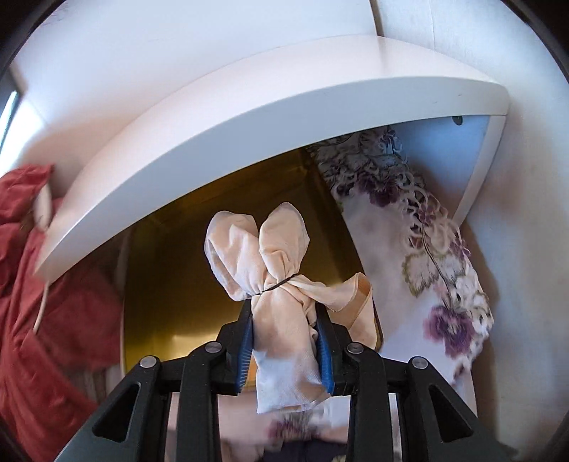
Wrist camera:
**How much distance separates the camera from the spot at (336, 305)? In cm, please.**
Roughly 9.4 centimetres.

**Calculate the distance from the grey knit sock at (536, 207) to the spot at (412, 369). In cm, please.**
Not in view.

**What distance separates the embroidered floral linen at (420, 227) from the camera? In cm, please.**
Roughly 18.3 centimetres.

